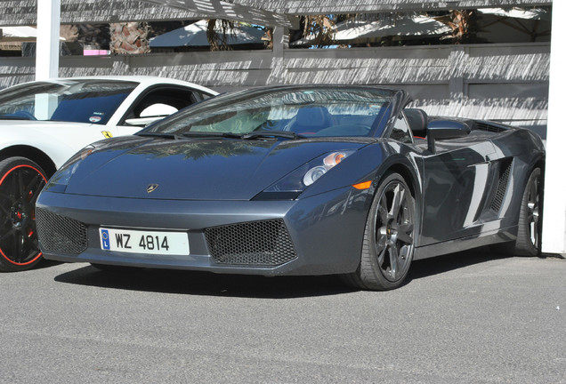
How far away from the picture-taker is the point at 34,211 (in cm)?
894

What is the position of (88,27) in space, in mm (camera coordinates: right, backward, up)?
(-5414, -40699, 4596)

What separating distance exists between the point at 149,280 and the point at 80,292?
80 cm

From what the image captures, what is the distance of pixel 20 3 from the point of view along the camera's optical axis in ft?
83.9

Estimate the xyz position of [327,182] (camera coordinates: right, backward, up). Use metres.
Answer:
(0.22, -7.27, 0.05)

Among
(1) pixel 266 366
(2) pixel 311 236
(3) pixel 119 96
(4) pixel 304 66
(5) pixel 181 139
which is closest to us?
(1) pixel 266 366

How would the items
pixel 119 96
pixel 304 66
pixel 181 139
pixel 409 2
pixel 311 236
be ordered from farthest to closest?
pixel 304 66
pixel 409 2
pixel 119 96
pixel 181 139
pixel 311 236

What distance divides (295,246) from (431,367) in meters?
1.81

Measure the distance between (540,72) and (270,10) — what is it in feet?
14.0

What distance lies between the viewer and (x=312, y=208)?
7106 millimetres

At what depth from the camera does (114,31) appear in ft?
113

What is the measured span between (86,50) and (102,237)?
41.5 meters

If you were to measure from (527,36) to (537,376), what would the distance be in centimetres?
2030

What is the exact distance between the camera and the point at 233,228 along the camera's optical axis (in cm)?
708

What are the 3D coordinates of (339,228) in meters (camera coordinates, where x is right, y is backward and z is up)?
(0.28, -7.29, -0.18)

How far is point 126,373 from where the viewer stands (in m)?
5.04

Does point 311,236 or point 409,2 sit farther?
point 409,2

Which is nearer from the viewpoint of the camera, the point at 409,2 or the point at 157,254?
the point at 157,254

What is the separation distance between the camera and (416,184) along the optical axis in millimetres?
8344

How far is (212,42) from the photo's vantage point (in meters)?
28.0

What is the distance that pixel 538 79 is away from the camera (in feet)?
73.2

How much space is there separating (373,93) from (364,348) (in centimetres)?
355
